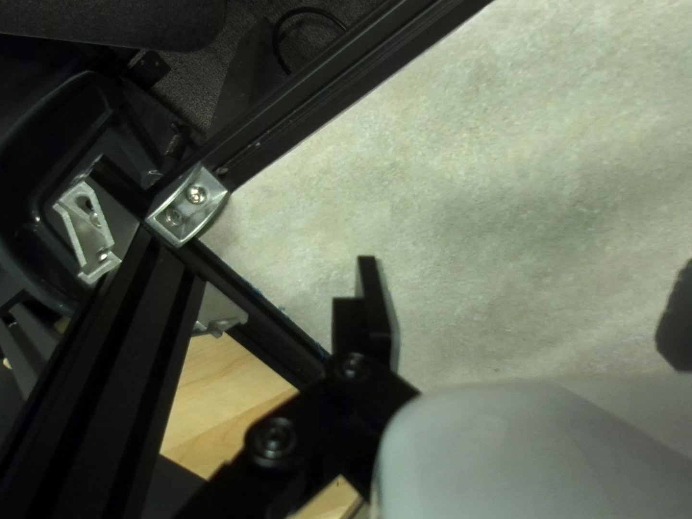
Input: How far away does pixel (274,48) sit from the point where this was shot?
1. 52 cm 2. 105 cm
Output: 2
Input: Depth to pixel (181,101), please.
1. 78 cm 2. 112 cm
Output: 2
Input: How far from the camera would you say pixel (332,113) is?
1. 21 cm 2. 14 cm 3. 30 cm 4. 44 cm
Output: 1
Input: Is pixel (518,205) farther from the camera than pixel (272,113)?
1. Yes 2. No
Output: 1
